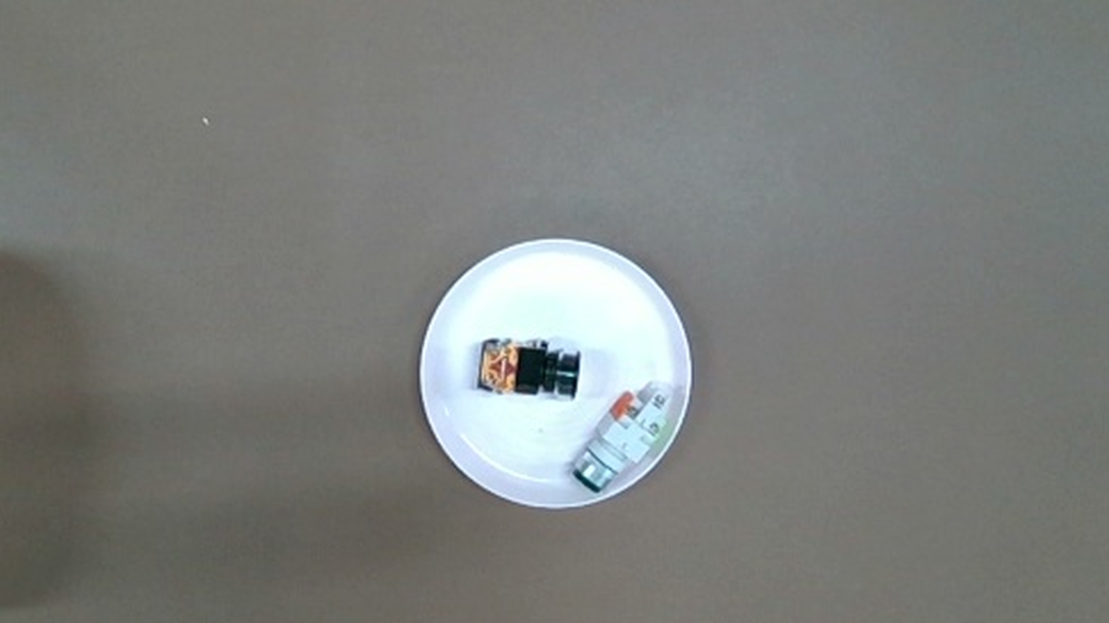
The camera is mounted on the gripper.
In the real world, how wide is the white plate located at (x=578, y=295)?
About 7.3 inches
